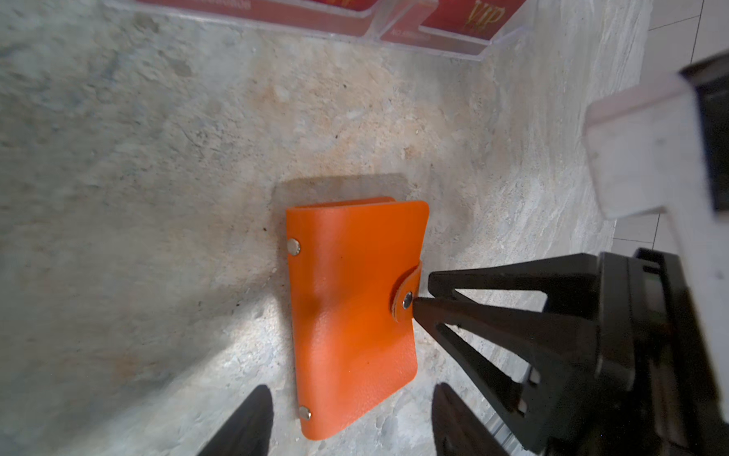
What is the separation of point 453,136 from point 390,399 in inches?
6.61

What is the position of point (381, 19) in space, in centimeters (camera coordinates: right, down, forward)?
(0.7, -8.4, 12.4)

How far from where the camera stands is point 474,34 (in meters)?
0.164

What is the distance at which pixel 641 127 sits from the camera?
0.231ft

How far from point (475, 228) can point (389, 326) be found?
0.376 ft

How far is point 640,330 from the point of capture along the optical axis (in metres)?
0.102

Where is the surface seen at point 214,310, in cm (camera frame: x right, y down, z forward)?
(-5.9, 3.0, 10.3)

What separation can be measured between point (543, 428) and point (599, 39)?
392mm

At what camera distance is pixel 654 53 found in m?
0.494

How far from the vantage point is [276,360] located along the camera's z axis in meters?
0.123

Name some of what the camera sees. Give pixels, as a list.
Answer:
- clear stand [397,10]

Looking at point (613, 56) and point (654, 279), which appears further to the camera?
point (613, 56)

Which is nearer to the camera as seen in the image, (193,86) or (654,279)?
(193,86)

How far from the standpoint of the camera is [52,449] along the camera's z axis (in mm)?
77

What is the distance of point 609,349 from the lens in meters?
0.096

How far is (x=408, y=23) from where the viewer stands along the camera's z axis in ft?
0.431

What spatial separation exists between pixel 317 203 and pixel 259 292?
0.045 metres

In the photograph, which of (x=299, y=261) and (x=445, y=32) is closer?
(x=299, y=261)
